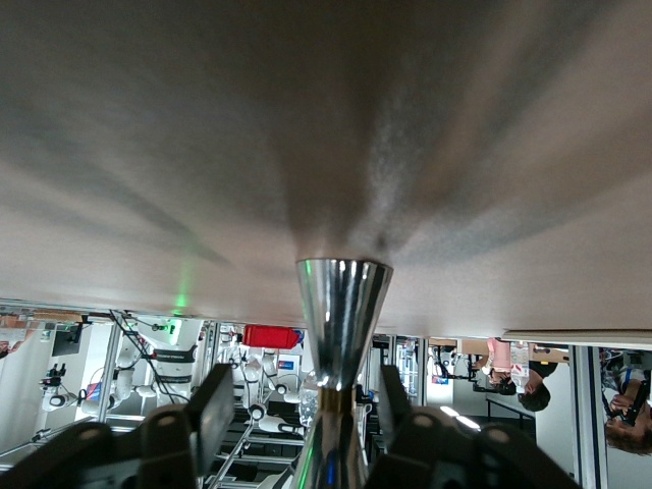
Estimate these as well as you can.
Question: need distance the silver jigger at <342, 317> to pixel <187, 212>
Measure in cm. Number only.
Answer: 7.3

